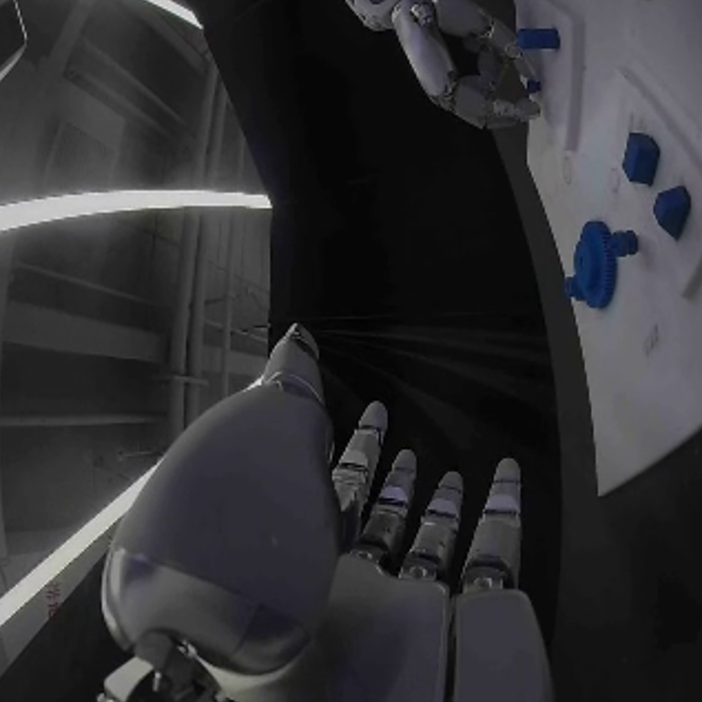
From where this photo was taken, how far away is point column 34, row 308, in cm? 118 cm
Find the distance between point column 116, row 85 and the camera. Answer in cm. 158 cm
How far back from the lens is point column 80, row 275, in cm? 151 cm
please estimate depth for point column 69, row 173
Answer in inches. 54 in
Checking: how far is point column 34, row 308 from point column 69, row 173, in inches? 33 in
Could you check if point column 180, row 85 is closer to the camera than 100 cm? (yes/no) no
